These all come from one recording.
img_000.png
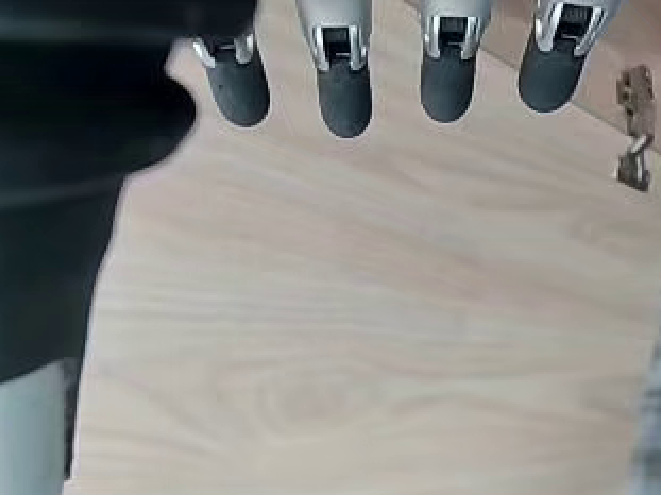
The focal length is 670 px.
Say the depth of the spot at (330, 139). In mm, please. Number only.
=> 322
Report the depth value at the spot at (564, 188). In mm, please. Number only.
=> 470
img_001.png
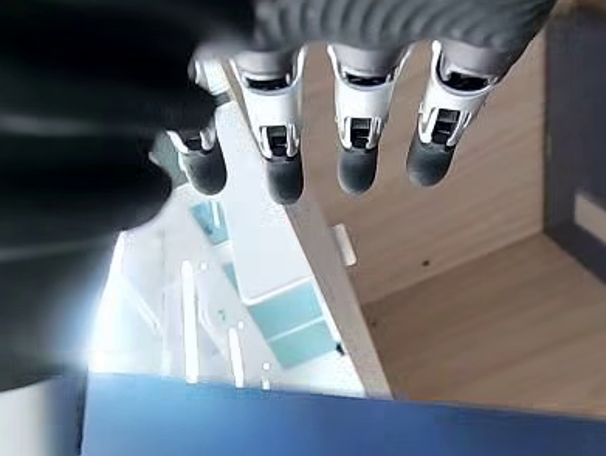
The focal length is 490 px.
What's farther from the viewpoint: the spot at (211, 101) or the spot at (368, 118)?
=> spot at (368, 118)
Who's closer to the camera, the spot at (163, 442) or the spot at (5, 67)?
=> spot at (5, 67)
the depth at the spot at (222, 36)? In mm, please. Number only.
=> 67
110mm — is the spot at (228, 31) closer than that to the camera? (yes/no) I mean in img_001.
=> Yes.
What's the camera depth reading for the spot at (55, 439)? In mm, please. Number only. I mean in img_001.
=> 68
